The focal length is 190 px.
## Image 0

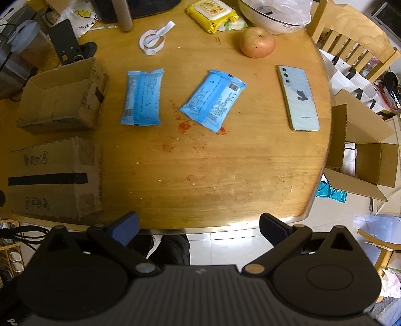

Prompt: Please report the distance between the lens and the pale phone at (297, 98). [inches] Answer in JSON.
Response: {"result_in": 13.1}

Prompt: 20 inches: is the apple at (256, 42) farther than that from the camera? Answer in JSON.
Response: {"result": false}

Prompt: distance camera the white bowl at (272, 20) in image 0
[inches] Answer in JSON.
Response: {"result_in": 11.0}

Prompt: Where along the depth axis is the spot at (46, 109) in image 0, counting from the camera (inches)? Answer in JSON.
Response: {"result_in": 12.9}

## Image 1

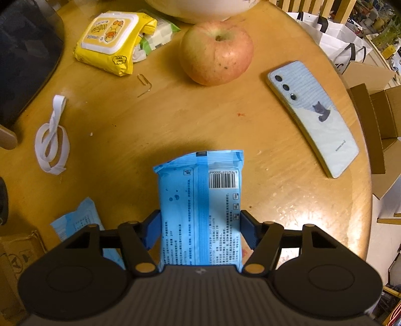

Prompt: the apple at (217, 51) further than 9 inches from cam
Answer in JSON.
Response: {"result": false}

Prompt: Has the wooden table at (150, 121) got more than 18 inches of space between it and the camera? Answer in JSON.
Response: {"result": false}

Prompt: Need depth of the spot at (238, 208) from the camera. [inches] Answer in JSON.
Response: {"result_in": 5.2}

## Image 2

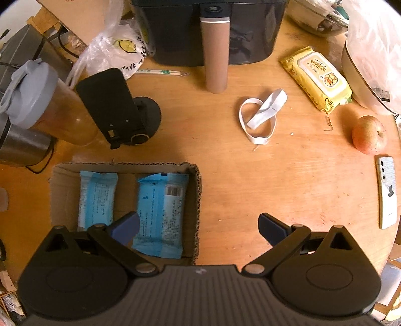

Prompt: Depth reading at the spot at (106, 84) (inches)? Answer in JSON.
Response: {"result_in": 7.0}

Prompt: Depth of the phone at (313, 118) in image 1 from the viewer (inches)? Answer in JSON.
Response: {"result_in": 7.5}

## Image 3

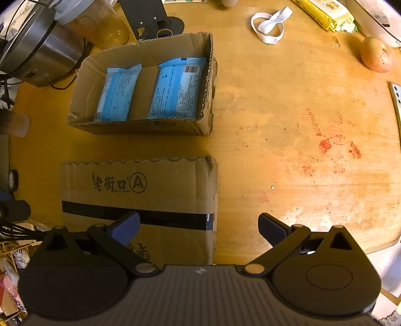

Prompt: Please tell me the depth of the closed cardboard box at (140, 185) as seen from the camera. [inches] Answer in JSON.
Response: {"result_in": 7.6}

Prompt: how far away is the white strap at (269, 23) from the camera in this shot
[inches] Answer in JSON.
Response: {"result_in": 9.0}

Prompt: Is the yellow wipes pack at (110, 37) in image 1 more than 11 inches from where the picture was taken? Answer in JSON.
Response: {"result": false}

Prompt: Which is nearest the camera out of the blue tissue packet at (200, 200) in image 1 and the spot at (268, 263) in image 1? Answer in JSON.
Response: {"result": "spot at (268, 263) in image 1"}

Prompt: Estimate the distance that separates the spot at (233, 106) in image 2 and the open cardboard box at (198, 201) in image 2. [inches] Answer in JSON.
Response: {"result_in": 7.0}

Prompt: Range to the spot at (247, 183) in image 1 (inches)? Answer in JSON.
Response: {"result_in": 7.5}

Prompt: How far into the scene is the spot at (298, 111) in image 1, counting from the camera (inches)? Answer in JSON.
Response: {"result_in": 7.5}

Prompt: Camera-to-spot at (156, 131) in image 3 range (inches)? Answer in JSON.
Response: {"result_in": 10.2}

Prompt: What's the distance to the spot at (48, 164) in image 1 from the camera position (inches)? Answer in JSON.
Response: {"result_in": 7.4}

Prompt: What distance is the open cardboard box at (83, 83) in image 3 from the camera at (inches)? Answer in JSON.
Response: {"result_in": 9.8}

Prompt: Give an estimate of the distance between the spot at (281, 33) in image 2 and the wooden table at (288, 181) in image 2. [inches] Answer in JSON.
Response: {"result_in": 13.4}

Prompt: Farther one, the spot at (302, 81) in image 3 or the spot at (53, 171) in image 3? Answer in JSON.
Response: {"result": "spot at (53, 171) in image 3"}

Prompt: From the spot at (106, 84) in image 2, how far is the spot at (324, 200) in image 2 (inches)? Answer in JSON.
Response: {"result_in": 14.1}

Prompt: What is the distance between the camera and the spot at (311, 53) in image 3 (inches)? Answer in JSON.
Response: {"result_in": 9.3}

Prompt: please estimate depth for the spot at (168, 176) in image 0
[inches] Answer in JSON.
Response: {"result_in": 12.8}

